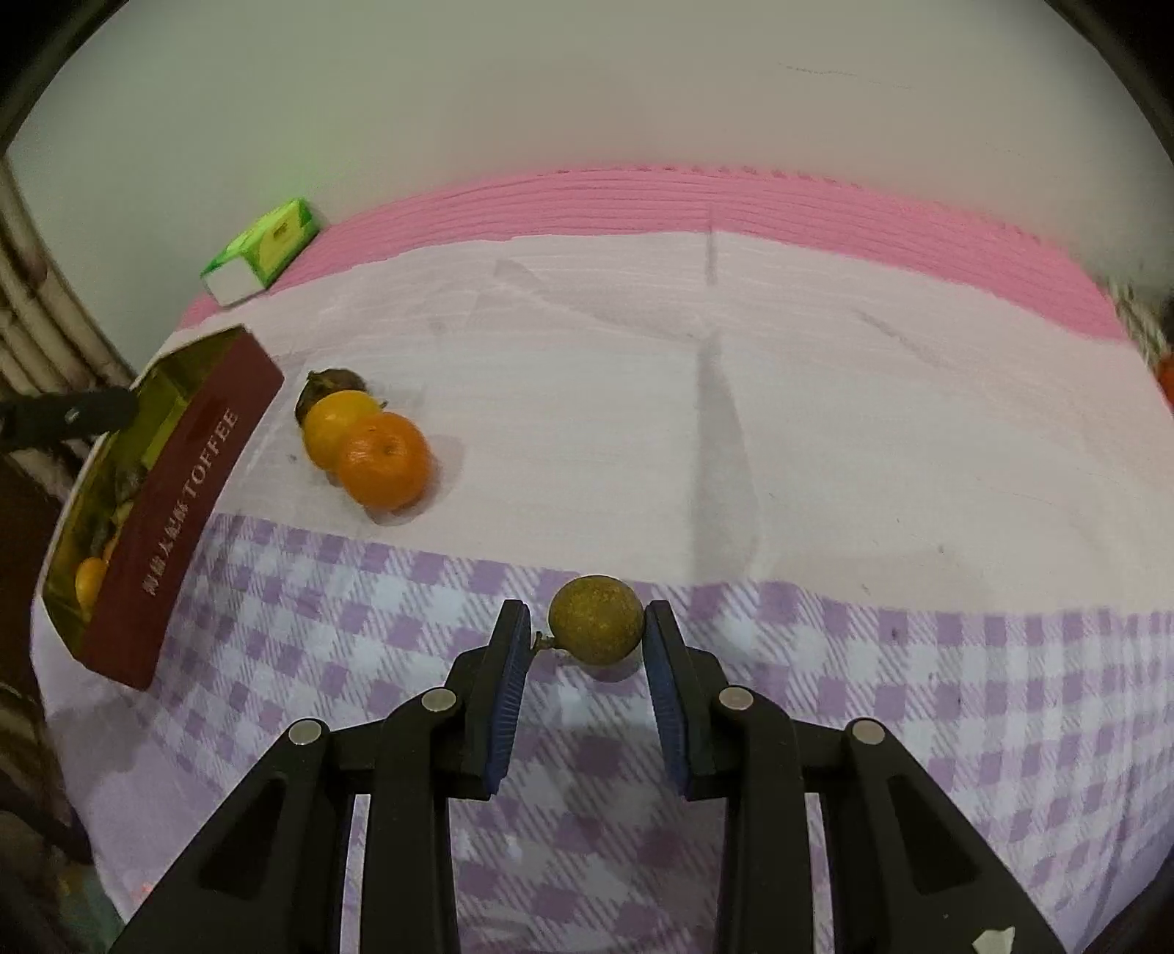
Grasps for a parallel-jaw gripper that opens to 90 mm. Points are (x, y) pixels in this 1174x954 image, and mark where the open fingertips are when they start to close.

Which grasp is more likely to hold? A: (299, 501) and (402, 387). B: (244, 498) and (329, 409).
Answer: A

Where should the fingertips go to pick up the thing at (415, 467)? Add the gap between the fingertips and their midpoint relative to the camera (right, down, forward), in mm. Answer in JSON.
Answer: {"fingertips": [[330, 511], [420, 409]], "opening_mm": 61, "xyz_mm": [-90, -17, 181]}

